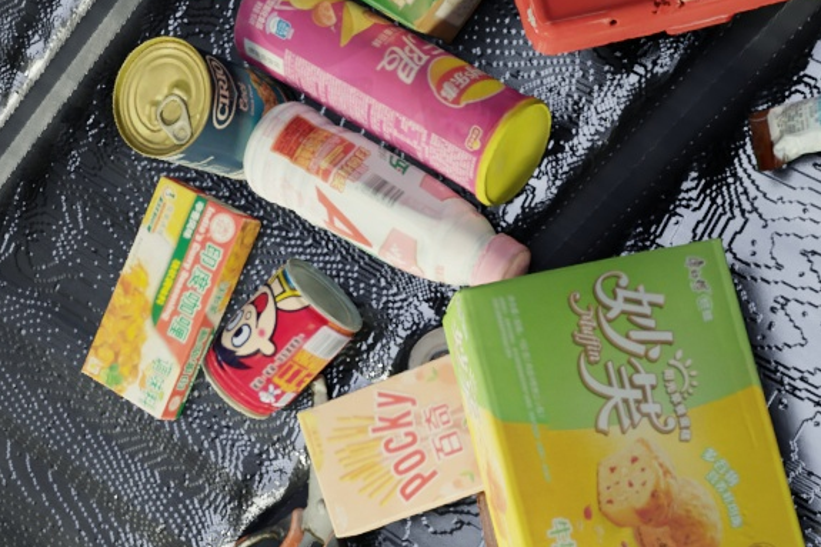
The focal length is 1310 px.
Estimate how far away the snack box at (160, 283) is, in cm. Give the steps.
Edge pixels: (211, 198), (125, 399)
True size ≈ 15.6 cm
Apparent size = sqrt((211 - 125)^2 + (399 - 198)^2) = 219 px
Distance = focal length * true size / apparent size = 1310 * 15.6 / 219 = 93.3 cm
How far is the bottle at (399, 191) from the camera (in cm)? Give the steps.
Edge pixels: (253, 130), (518, 276)
True size ≈ 19.4 cm
Apparent size = sqrt((518 - 253)^2 + (276 - 130)^2) = 303 px
Distance = focal length * true size / apparent size = 1310 * 19.4 / 303 = 83.9 cm
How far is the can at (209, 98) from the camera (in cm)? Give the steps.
Edge pixels: (116, 78), (251, 134)
True size ≈ 9.8 cm
Apparent size = sqrt((251 - 116)^2 + (134 - 78)^2) = 146 px
Distance = focal length * true size / apparent size = 1310 * 9.8 / 146 = 87.9 cm
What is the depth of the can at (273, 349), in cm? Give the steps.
Edge pixels: (336, 283), (222, 399)
True size ≈ 10.9 cm
Apparent size = sqrt((336 - 222)^2 + (399 - 283)^2) = 163 px
Distance = focal length * true size / apparent size = 1310 * 10.9 / 163 = 87.6 cm
